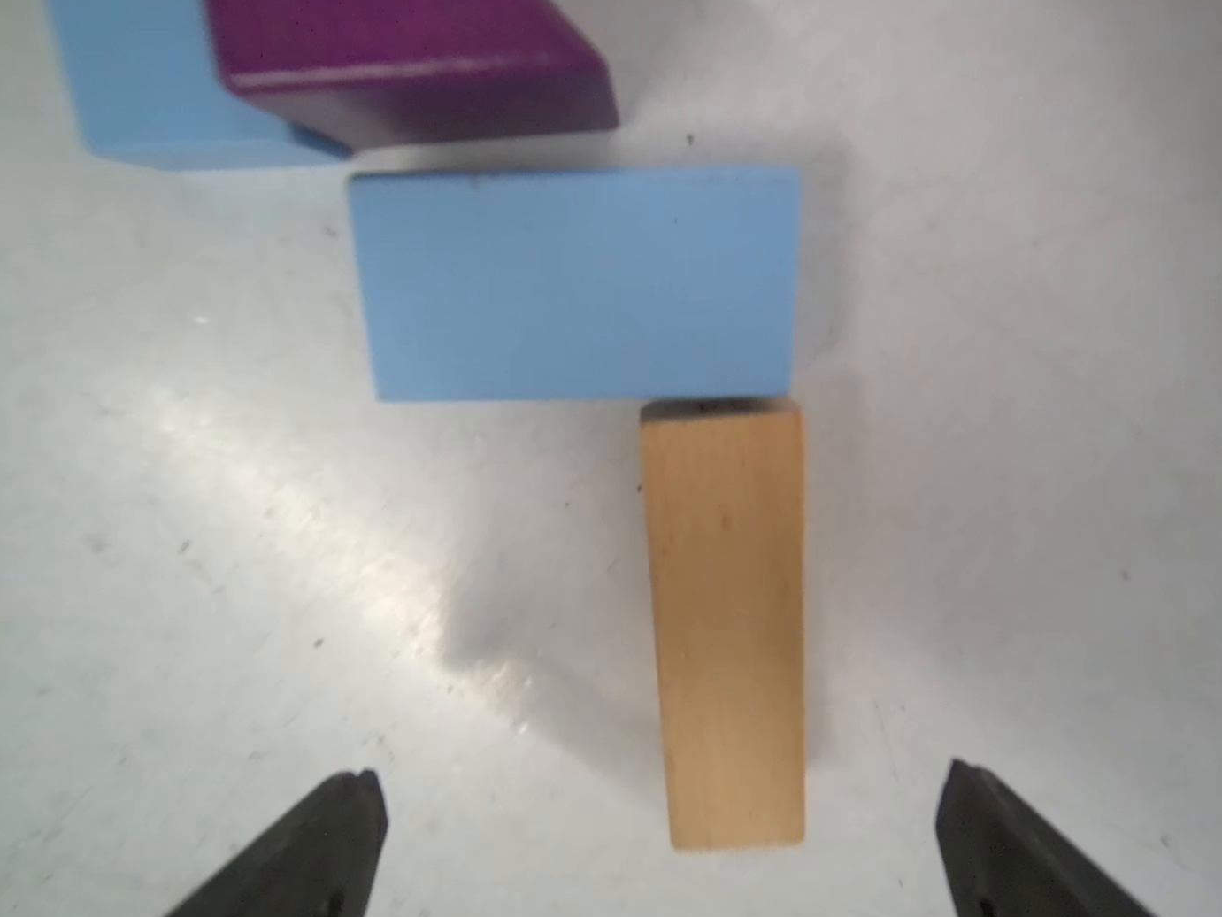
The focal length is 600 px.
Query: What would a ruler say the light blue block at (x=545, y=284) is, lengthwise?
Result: Estimated 5.8 cm.
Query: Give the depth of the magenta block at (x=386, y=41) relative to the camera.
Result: Around 6.1 cm.
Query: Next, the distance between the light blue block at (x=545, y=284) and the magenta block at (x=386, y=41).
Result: 2.9 cm or so.
